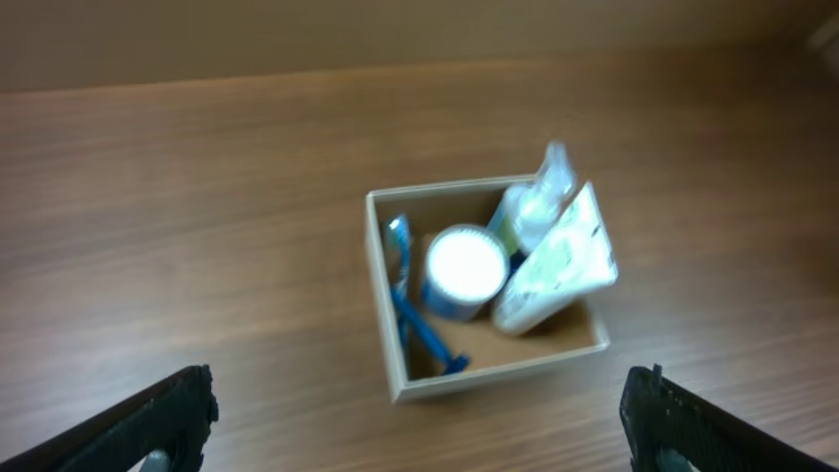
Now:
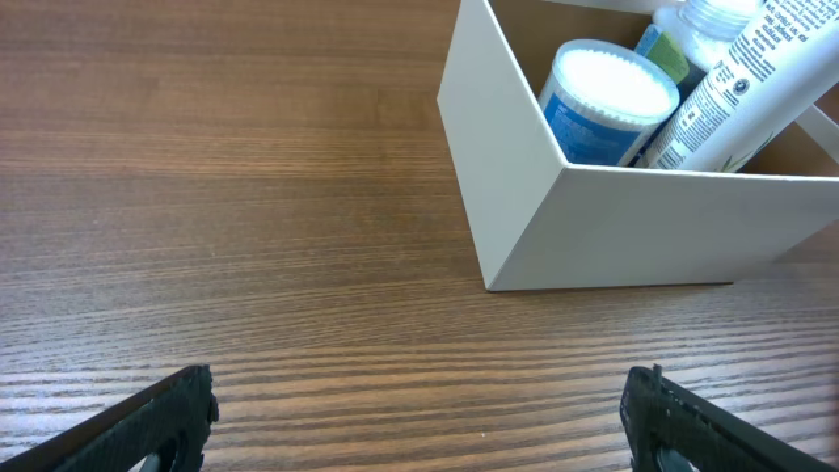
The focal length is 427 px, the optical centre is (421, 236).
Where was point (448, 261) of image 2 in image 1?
[371, 384]
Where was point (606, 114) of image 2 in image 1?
[455, 298]
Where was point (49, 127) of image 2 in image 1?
[117, 319]
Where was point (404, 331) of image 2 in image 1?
[344, 436]
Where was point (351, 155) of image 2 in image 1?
[308, 307]
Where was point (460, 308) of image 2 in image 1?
[377, 417]
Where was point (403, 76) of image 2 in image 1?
[342, 221]
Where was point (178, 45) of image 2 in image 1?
[181, 223]
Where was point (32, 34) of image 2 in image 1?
[84, 235]
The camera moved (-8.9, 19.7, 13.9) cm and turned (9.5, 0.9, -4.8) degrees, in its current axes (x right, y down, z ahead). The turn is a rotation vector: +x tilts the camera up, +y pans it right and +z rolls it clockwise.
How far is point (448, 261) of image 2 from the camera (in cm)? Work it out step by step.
In image 1: (371, 384)
Lens distortion: small
With the camera's turn undone = (371, 384) rotated by (-9.5, -0.9, 4.8) degrees = (344, 464)
Parallax in y = 464 − 261 = 203 px
Pixels from centre = 464 − 236 = 228 px
Depth = (focal length × move down − pixels from centre × move ahead) / parallax = (427 × 19.7 − 228 × 13.9) / 203 = (8411.9 − 3169.2) / 203 = 5242.7 / 203 = 25.8 cm
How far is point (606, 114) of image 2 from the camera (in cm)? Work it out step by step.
In image 1: (455, 298)
Lens distortion: small
With the camera's turn undone = (455, 298) rotated by (-9.5, -0.9, 4.8) degrees = (441, 375)
Parallax in y = 375 − 114 = 261 px
Pixels from centre = 375 − 236 = 139 px
Depth = (focal length × move down − pixels from centre × move ahead) / parallax = (427 × 19.7 − 139 × 13.9) / 261 = (8411.9 − 1932.1) / 261 = 6479.8 / 261 = 24.8 cm
